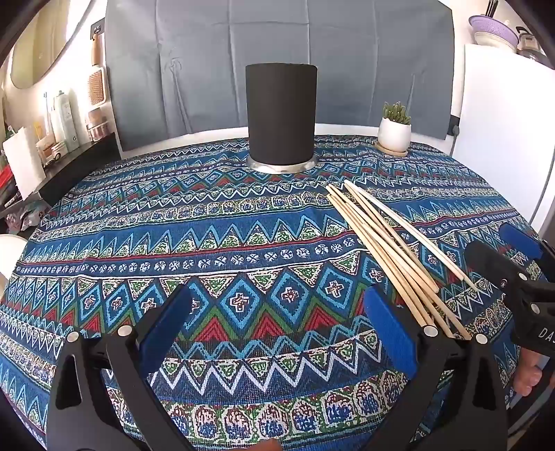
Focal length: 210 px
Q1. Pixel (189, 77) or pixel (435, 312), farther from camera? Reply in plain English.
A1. Pixel (189, 77), by depth.

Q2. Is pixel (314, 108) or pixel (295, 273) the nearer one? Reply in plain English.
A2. Pretty sure it's pixel (295, 273).

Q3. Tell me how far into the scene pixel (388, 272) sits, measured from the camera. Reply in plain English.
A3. Close to 15.9 cm.

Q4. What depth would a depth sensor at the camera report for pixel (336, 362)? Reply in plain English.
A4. 10.9 cm from the camera.

